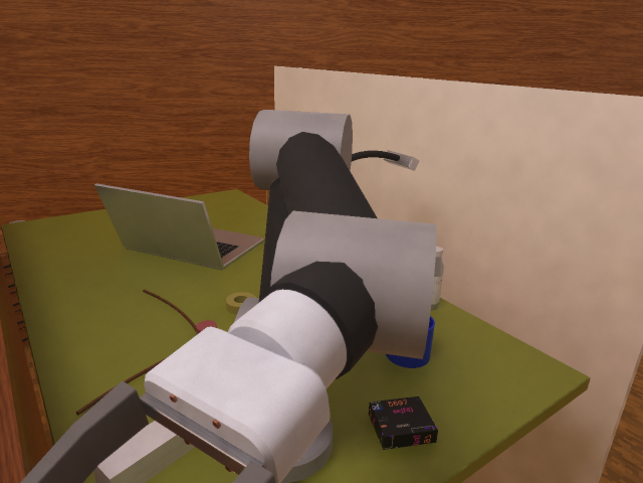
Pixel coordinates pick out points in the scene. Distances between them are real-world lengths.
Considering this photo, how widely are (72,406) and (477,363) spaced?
0.700 metres

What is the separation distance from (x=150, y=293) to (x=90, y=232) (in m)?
0.487

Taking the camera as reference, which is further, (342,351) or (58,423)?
(58,423)

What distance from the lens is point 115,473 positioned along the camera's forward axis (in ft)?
1.901

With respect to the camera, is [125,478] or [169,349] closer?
[125,478]

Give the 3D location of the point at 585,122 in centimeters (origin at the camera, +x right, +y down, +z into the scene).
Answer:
(53.2, -24.0, 94.5)

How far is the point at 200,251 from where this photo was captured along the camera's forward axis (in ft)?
3.924

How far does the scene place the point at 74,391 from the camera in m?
0.775

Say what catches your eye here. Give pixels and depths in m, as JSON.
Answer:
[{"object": "box", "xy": [402, 423], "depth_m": 0.696}, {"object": "laptop", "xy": [172, 227], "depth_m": 1.180}, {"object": "block", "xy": [143, 456], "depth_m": 0.605}]

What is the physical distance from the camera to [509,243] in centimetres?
114.2

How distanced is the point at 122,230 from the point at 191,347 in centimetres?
109.7

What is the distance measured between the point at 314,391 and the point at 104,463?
476 millimetres

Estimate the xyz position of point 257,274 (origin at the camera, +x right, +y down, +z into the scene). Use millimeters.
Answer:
(-163, 83, 1198)

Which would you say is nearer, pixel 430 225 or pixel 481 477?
pixel 430 225

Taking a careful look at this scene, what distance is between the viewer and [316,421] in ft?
0.845

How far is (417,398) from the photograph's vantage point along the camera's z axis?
74.6 cm

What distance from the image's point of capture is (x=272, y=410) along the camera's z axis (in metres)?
0.238

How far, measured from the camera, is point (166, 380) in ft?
0.862
